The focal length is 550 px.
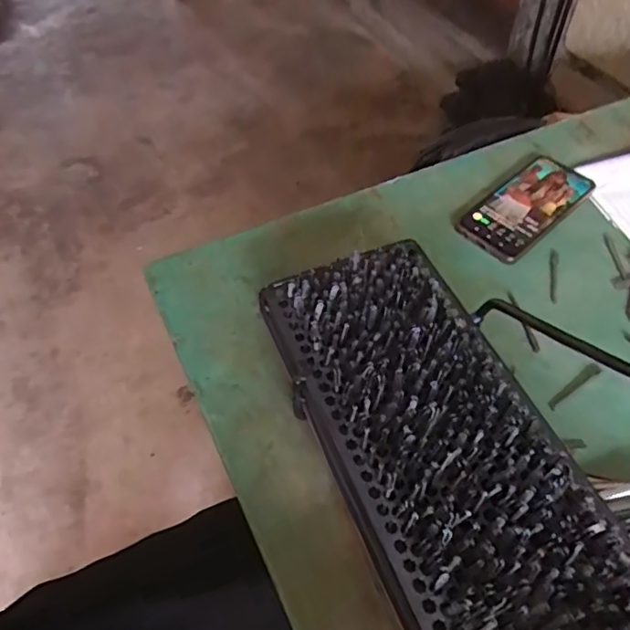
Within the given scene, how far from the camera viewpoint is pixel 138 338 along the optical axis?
1.24m

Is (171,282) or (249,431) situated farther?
(171,282)

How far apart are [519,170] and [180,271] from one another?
1.316ft

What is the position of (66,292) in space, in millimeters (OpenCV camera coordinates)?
(-600, -54, 1330)

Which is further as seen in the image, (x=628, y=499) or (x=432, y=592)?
(x=628, y=499)

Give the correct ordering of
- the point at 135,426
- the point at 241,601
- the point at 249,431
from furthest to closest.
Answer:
the point at 135,426 → the point at 249,431 → the point at 241,601

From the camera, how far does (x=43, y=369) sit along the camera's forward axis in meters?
1.20

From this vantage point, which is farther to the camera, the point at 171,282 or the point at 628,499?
the point at 171,282

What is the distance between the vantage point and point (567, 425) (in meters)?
0.46

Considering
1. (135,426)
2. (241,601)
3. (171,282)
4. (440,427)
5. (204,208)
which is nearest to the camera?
(440,427)

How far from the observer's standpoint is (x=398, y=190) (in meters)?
0.62

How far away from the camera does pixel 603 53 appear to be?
4.091 ft

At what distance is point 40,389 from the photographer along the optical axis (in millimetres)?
1177

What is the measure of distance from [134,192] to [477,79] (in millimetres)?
943

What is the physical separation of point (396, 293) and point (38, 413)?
37.98 inches

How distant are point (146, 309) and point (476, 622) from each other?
42.96 inches

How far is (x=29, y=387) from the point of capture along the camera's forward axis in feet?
3.88

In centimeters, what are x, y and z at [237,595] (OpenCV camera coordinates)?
(-5.6, 20.5, 40.3)

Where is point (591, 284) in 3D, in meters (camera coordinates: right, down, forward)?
(0.275, -0.030, 0.548)

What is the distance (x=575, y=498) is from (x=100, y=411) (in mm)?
996

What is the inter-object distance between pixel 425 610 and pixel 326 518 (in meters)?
0.10

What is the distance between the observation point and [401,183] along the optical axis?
2.082ft

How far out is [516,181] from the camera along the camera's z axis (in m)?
0.62
